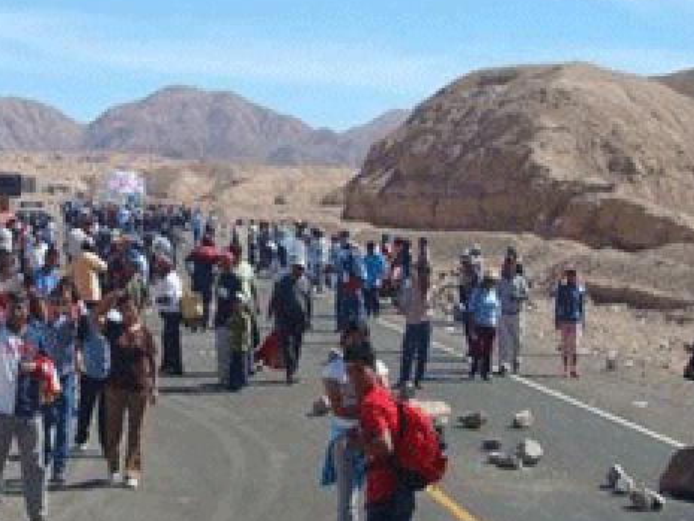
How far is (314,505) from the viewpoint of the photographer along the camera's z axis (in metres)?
13.5

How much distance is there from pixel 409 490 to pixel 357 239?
5611cm

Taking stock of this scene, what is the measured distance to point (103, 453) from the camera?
50.4 feet

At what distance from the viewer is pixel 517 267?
23.4 m

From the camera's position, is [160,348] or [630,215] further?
[630,215]

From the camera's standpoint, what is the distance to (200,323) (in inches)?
1019

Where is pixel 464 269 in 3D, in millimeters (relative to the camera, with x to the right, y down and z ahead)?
(1979, 152, 26942)

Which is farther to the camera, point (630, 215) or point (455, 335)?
point (630, 215)

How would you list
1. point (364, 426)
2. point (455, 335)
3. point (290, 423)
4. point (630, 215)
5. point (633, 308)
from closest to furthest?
point (364, 426)
point (290, 423)
point (455, 335)
point (633, 308)
point (630, 215)

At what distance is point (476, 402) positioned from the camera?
20575 millimetres

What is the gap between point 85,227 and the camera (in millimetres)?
44450

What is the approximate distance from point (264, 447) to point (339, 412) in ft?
19.6

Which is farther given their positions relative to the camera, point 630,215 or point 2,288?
point 630,215

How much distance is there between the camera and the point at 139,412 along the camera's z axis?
14.0 metres

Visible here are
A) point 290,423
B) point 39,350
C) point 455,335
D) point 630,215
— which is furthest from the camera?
point 630,215

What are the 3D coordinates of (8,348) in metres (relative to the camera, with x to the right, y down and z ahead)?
(-2.64, 0.69, 12.45)

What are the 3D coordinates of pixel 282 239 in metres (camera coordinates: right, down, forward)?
(-1.48, -0.48, 36.98)

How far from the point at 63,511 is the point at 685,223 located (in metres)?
53.4

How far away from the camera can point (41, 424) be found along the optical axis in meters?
12.5

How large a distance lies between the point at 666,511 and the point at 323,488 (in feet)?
9.86

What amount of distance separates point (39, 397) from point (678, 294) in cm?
3340

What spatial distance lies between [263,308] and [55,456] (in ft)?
64.7

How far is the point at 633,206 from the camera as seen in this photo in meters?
67.4
